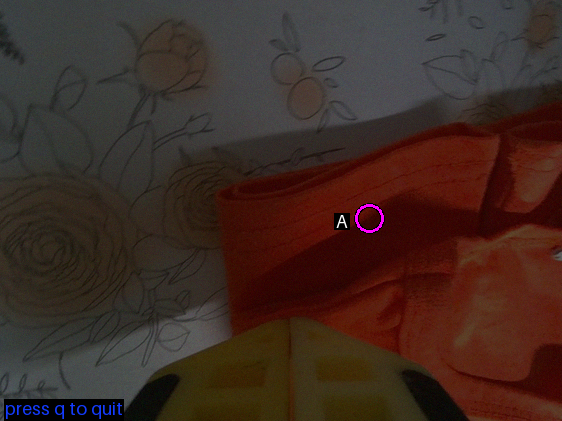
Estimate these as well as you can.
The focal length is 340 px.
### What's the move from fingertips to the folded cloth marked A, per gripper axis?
25 mm to the right, 23 mm up and 26 mm forward in the gripper frame.

